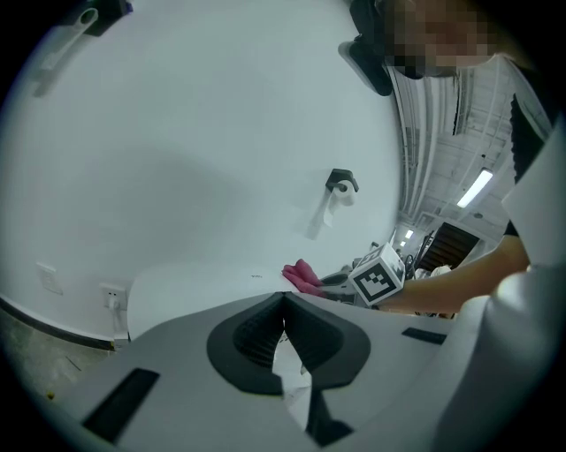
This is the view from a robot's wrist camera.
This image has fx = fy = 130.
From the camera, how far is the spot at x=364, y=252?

1650 mm

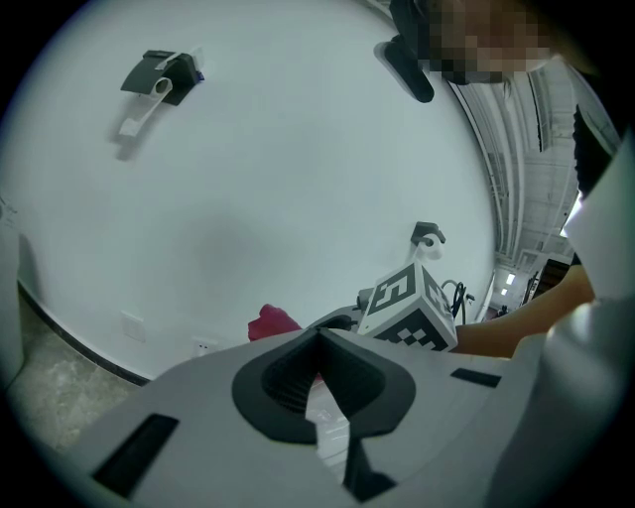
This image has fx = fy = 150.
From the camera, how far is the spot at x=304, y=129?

355 mm

